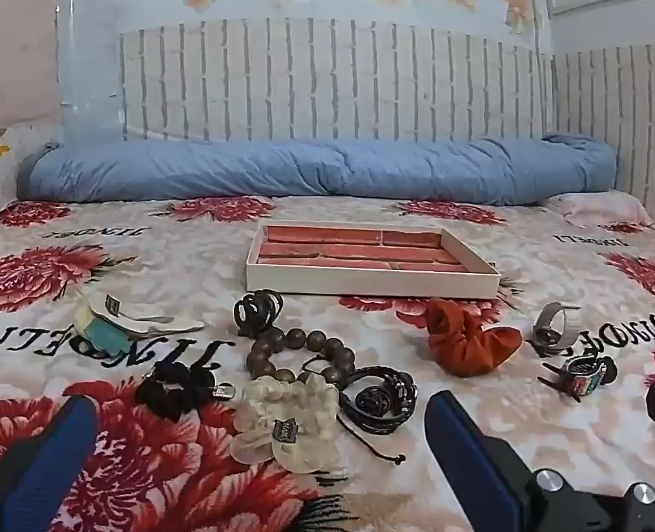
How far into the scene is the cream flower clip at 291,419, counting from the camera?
24.4 centimeters.
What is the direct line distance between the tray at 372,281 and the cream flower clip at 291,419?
26.0 centimeters.
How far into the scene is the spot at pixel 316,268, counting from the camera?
46.9 centimeters.
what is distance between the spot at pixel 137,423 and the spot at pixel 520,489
25.1 centimeters.
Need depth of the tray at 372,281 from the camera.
47.9 centimeters.
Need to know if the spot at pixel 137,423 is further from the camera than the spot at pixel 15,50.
No.
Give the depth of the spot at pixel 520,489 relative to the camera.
6.7 centimeters.
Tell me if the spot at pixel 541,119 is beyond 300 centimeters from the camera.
No.
